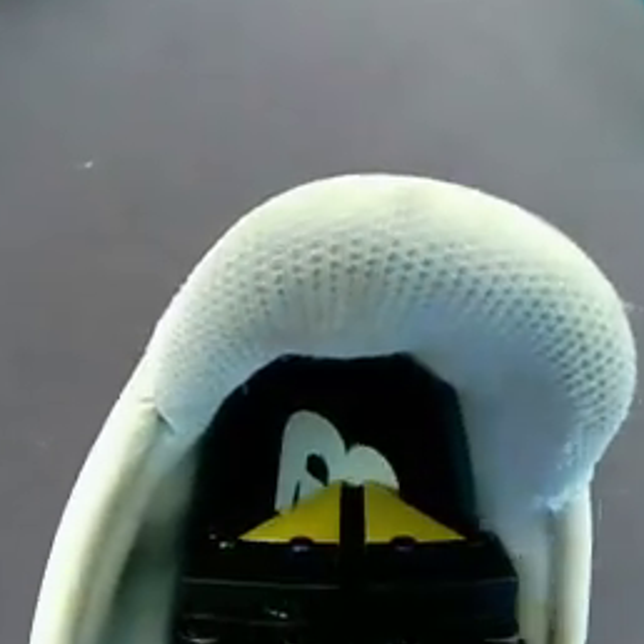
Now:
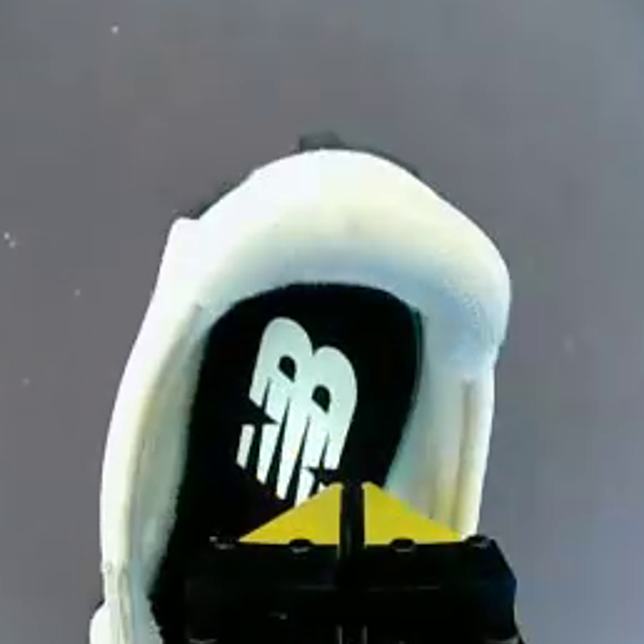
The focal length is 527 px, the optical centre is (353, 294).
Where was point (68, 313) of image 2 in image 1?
[27, 466]
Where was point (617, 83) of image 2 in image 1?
[619, 206]
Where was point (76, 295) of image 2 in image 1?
[37, 447]
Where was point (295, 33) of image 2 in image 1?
[285, 171]
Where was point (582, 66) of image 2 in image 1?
[582, 192]
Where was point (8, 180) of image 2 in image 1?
out of view
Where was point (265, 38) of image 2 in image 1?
[253, 176]
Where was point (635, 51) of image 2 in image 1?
[630, 172]
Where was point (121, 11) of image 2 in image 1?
[103, 143]
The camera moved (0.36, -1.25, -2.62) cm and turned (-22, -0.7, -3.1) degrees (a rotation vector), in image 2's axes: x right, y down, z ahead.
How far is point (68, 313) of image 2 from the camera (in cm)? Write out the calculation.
In image 1: (27, 466)
Lens distortion: too large to triangulate
Depth ≈ 16.1 cm
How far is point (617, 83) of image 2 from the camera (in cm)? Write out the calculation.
In image 1: (619, 206)
Lens distortion: too large to triangulate
Depth ≈ 21.4 cm
